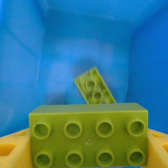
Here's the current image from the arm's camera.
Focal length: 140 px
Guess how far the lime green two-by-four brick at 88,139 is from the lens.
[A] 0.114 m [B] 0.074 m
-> [B]
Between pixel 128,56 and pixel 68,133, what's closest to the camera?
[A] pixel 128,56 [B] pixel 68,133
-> [B]
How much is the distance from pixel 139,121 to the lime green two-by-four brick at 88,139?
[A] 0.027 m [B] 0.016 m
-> [A]
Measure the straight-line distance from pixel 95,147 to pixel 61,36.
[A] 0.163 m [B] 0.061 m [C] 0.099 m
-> [A]
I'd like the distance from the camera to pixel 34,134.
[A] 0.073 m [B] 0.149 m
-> [A]
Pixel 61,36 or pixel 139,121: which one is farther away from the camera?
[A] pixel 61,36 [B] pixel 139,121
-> [A]
